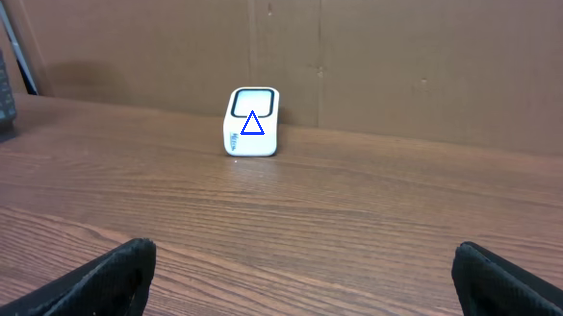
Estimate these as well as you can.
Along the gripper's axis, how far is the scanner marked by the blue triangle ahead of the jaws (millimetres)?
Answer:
413
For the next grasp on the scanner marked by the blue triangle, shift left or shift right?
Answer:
left
